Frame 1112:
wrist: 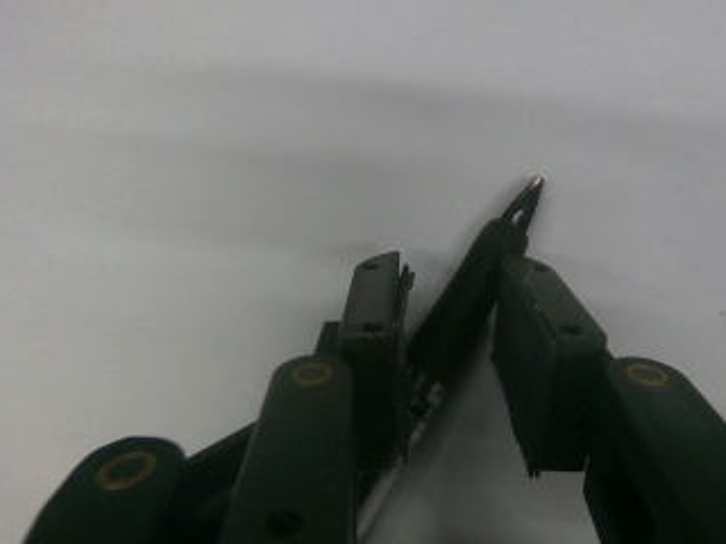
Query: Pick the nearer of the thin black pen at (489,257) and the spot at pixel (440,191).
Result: thin black pen at (489,257)
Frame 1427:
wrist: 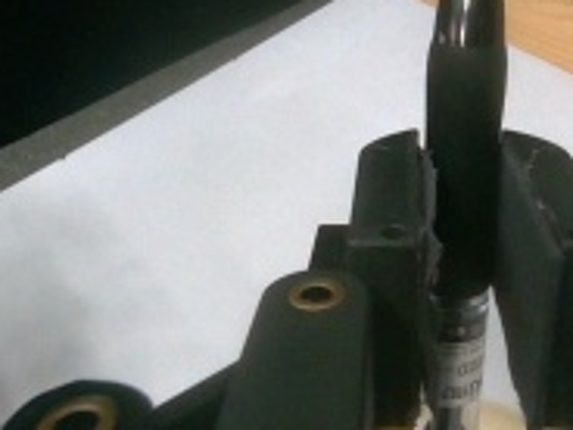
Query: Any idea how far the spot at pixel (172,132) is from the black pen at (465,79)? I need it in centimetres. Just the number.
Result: 34.3
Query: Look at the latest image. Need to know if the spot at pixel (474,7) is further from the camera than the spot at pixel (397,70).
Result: no
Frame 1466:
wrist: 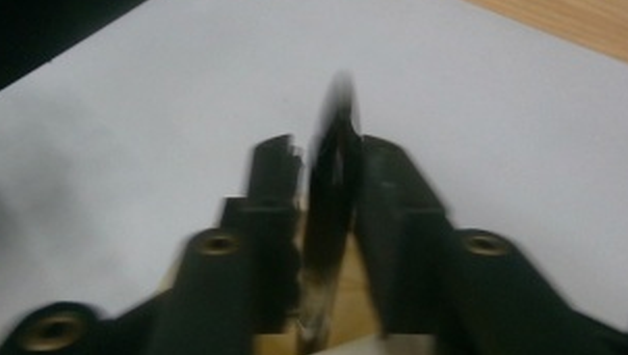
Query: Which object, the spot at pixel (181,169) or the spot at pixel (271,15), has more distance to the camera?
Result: spot at pixel (271,15)
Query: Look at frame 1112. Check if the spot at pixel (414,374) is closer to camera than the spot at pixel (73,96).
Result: yes
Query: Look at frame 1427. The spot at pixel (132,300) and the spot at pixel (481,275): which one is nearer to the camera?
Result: spot at pixel (481,275)
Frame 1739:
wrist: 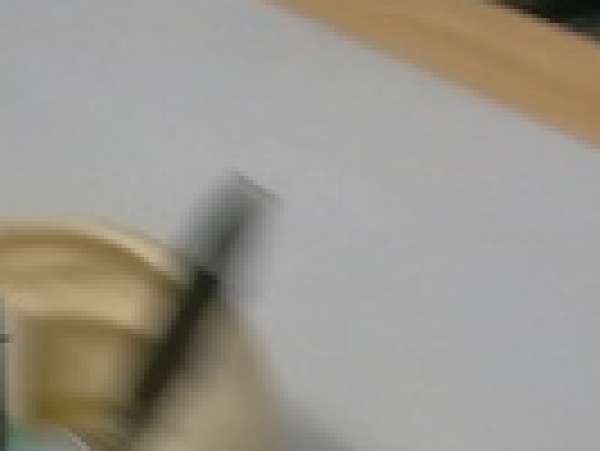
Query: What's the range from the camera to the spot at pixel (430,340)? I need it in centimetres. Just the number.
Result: 31.5
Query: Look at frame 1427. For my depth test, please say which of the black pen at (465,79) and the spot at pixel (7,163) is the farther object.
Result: spot at pixel (7,163)
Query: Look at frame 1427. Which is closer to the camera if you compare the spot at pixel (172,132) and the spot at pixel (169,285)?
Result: spot at pixel (169,285)
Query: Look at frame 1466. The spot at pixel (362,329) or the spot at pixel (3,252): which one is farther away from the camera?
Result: spot at pixel (3,252)
